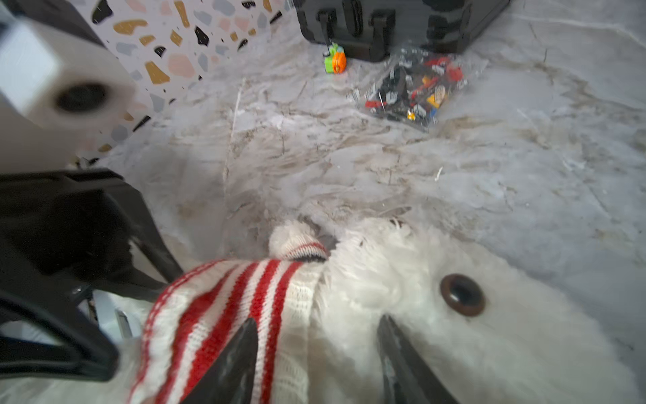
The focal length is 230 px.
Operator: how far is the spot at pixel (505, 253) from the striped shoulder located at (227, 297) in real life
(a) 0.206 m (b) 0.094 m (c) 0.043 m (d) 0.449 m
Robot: a
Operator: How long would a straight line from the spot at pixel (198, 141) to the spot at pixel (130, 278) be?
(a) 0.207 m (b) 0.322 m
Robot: b
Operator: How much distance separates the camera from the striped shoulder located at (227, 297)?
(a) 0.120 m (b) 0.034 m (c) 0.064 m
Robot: a
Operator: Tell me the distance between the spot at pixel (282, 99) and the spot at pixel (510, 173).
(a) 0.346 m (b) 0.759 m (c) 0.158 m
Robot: a
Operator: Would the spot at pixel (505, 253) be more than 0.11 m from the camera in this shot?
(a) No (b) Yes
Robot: b
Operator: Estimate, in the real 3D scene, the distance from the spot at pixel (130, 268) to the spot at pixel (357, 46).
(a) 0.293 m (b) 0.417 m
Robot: b
